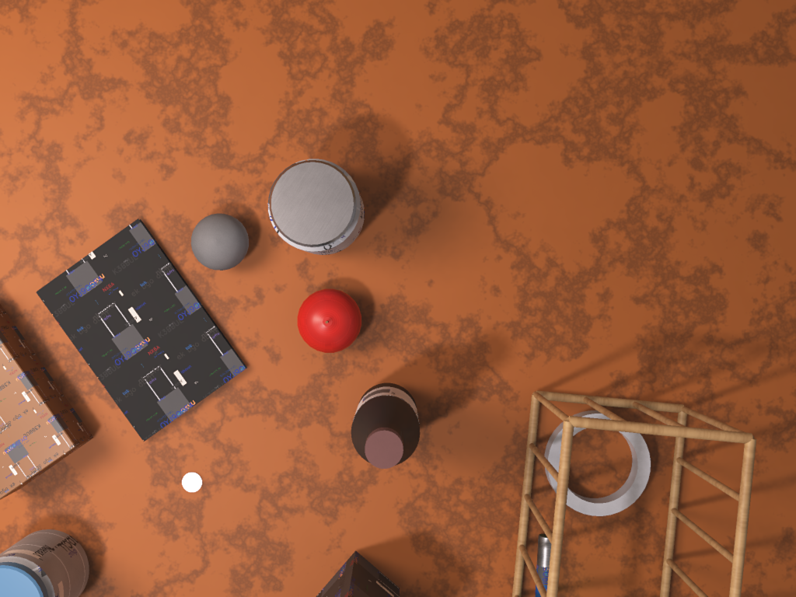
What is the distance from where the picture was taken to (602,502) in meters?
1.013

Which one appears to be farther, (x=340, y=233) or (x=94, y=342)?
(x=94, y=342)

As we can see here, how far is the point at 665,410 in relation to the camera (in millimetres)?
1023

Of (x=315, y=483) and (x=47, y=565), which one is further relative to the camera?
(x=315, y=483)

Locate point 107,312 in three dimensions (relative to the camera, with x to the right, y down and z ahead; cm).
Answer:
(-28.8, 1.3, 102.1)

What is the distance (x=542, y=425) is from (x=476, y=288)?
0.502 feet

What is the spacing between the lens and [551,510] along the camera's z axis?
3.393 ft

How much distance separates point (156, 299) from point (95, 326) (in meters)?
0.067

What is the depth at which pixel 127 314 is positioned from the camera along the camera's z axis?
102.1 cm

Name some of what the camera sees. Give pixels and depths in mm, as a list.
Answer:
- book [141, 329]: 1022 mm
- coin [192, 482]: 1032 mm

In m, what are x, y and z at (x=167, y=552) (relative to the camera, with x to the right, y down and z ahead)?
(-0.231, 0.255, 1.035)

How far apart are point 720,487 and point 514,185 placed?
350 mm

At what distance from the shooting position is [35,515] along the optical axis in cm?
103.5

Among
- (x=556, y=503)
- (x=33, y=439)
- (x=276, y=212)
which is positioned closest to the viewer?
(x=556, y=503)

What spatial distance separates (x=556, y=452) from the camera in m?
1.009

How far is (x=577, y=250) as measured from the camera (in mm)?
1031

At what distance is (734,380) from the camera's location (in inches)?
40.64

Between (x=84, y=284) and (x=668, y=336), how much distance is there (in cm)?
58.4
